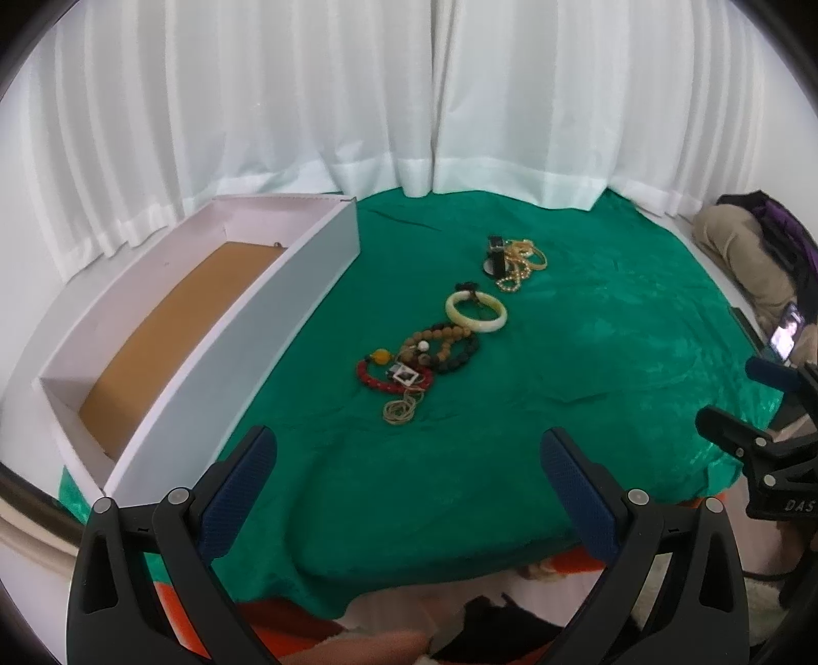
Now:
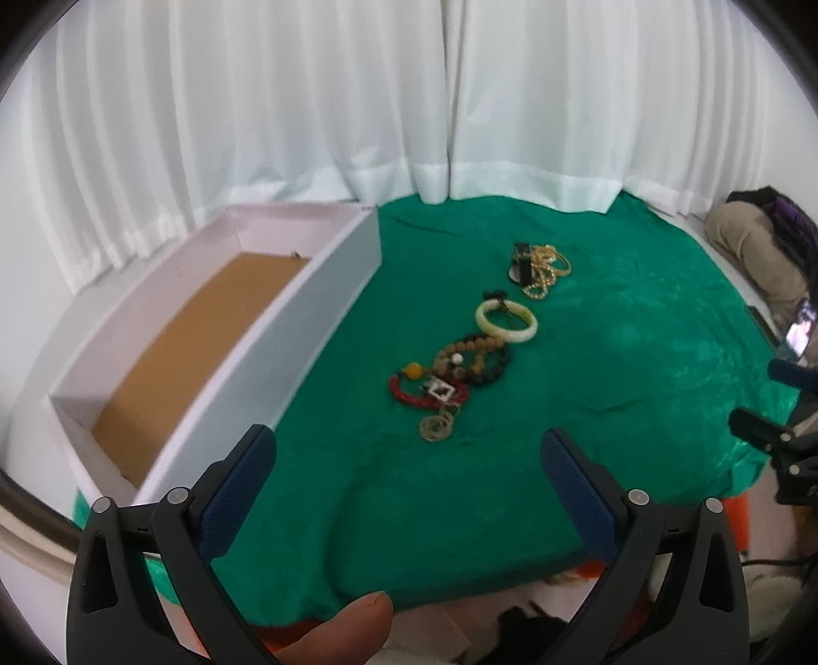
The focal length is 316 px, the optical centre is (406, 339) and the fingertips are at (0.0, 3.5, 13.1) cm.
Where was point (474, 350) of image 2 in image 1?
[441, 338]
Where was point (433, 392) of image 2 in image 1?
[398, 377]
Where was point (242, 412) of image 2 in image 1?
[213, 393]
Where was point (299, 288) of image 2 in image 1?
[273, 276]
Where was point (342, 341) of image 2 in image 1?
[314, 328]
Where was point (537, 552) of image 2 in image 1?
[495, 540]
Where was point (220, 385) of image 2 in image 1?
[193, 367]
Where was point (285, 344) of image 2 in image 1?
[257, 328]
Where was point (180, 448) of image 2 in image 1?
[152, 426]
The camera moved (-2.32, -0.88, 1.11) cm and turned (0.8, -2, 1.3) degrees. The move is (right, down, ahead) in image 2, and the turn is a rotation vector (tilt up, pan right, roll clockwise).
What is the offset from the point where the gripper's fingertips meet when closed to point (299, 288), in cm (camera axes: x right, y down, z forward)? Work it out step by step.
Match in image 1: (273, 276)
Lens distortion: too large to triangulate
Estimated depth: about 29.5 cm
Right of the camera: about -10.4 cm
Down from the camera: about -5.0 cm
From the fingertips = (right, down, depth) - fingertips = (-10.4, -5.0, 29.5) - (0.0, 3.5, 13.1) = (-10.4, -8.5, 16.4) cm
Between the fingers? no
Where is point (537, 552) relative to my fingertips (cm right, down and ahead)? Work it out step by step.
Match in image 1: (495, 540)
Lens distortion: too large to triangulate
Estimated depth: about 19.8 cm
Right of the camera: about 10.7 cm
Down from the camera: about 17.4 cm
From the fingertips = (right, down, depth) - fingertips = (10.7, 17.4, 19.8) - (0.0, 3.5, 13.1) = (10.7, 13.9, 6.7) cm
Between the fingers? no
